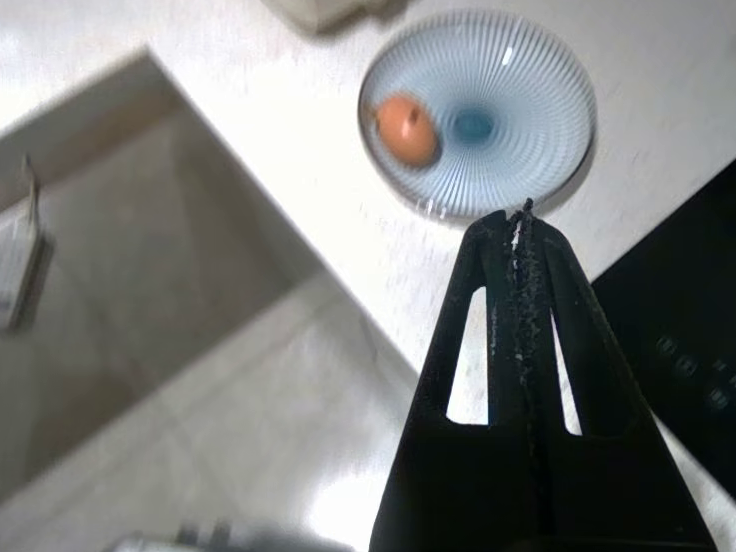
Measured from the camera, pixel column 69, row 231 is 1.43 meters away.
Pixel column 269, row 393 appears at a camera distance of 1.31 meters.
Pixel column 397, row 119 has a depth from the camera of 0.47 meters.
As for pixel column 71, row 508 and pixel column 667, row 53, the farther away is pixel column 71, row 508.
